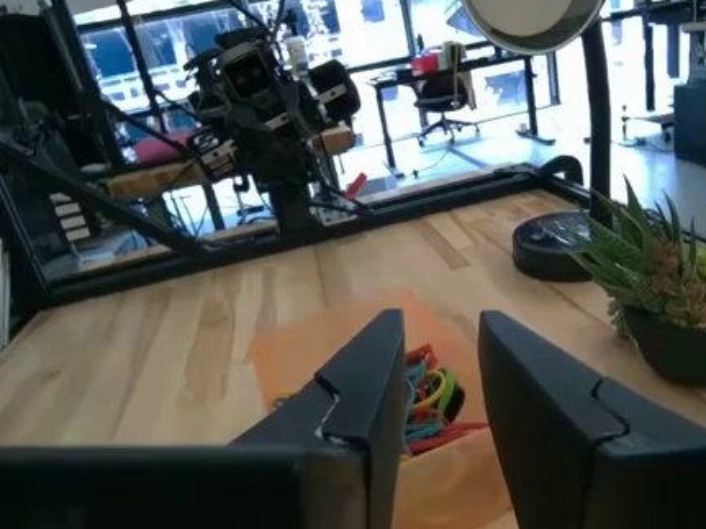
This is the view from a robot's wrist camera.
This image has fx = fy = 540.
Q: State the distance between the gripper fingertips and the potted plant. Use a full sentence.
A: The potted plant sits 28.3 centimetres from the gripper's fingertips.
